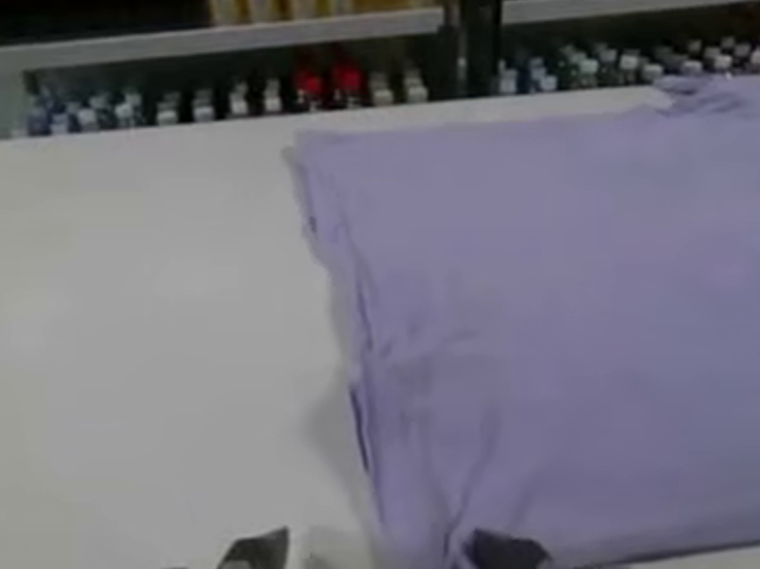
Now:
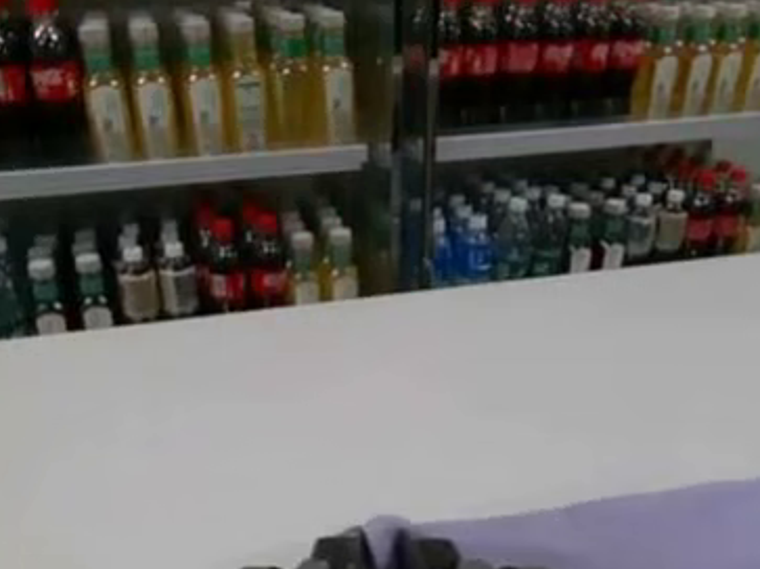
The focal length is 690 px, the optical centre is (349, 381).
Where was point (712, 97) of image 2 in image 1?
out of view
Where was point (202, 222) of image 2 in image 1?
[298, 81]
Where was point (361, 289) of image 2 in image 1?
hidden
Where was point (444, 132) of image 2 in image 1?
out of view
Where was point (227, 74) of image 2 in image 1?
out of view
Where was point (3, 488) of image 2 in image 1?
[119, 190]
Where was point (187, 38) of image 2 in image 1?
out of view
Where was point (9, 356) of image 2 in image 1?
[127, 137]
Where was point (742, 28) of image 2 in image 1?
out of view
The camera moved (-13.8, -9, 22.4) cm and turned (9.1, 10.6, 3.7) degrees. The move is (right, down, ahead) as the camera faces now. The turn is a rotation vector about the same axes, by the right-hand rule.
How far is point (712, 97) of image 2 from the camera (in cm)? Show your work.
In image 1: out of view, so can't triangulate
Depth by eye ~ 130.6 cm
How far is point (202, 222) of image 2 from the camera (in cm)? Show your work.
In image 1: (298, 81)
Lens distortion: small
Corrected for the turn = (298, 81) rotated by (-9.1, -10.6, -3.7) degrees = (157, 204)
Parallax in x = 157 - 202 = -45 px
Pixels from centre = 157 - 349 = -192 px
Depth = (focal length * move right - pixels from centre * move ahead) / parallax = (690 * (-13.8) - (-192) * 22.4) / (-45) = (-9522 - (-4300.8)) / (-45) = -5221.2 / (-45) = 116.0 cm
